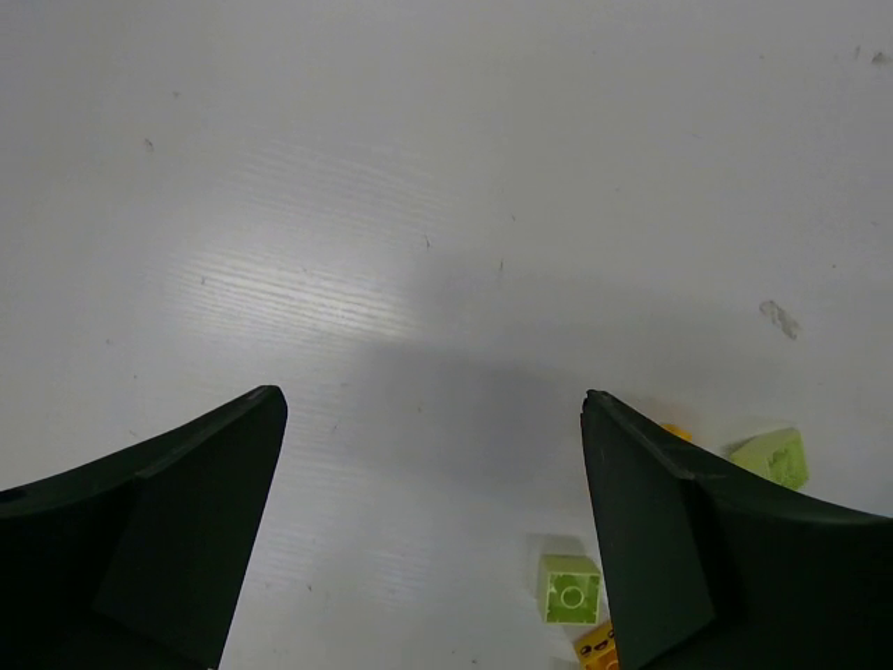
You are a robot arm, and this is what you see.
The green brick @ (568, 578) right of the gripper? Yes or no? yes
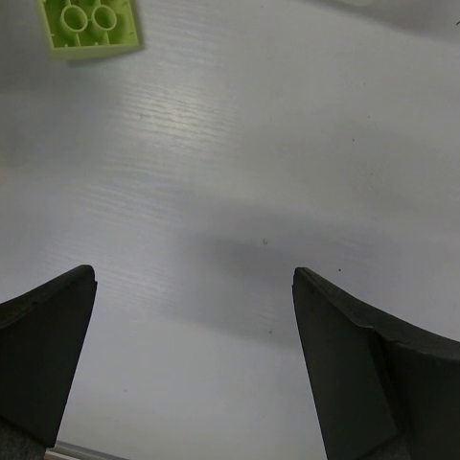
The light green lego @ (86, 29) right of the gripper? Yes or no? no
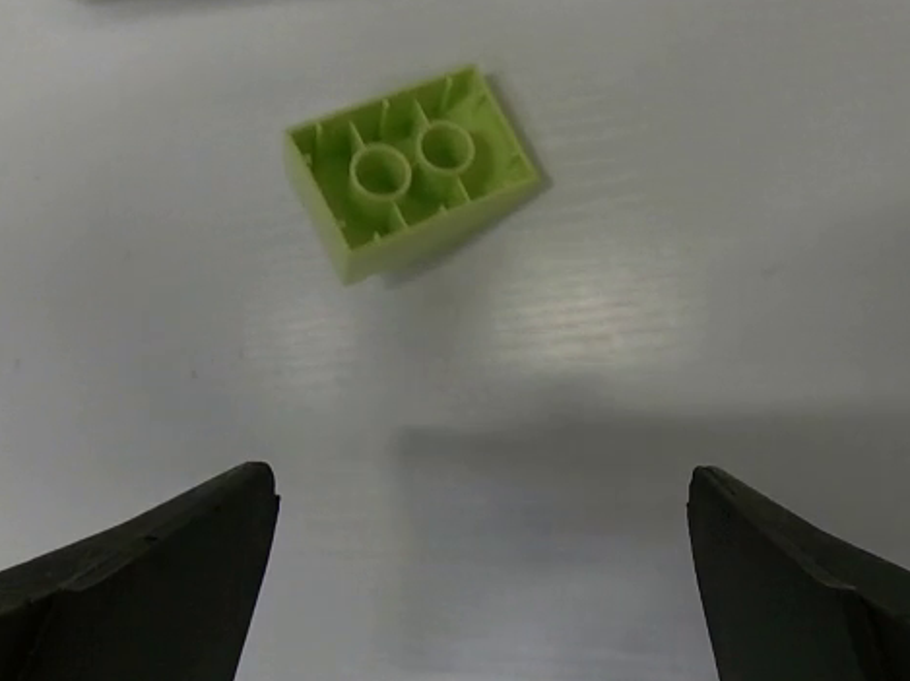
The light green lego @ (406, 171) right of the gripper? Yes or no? no
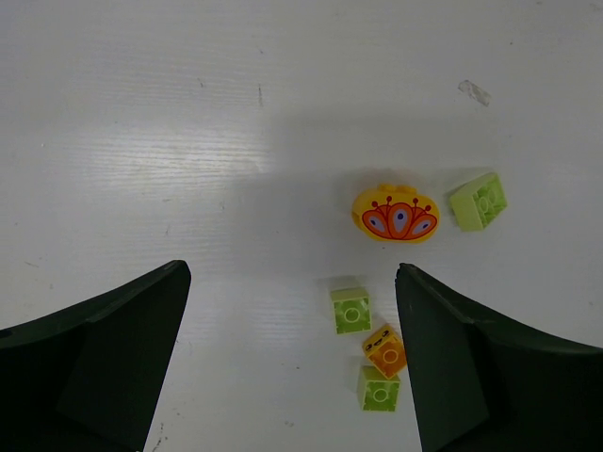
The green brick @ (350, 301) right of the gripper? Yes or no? yes
